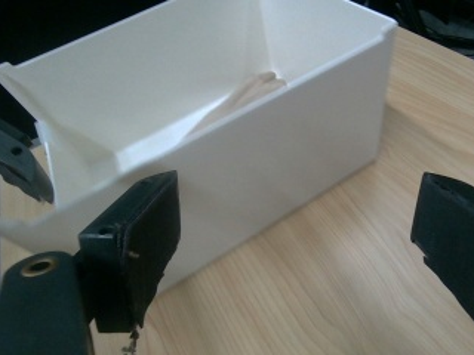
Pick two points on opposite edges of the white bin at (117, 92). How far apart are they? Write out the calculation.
True size ≈ 32.6 cm
Opposite edges: (45, 144), (378, 144)
Apparent size = 378 − 45 = 333 px
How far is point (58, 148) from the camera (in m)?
0.326
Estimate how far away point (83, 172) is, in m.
0.359
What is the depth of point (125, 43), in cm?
33.2
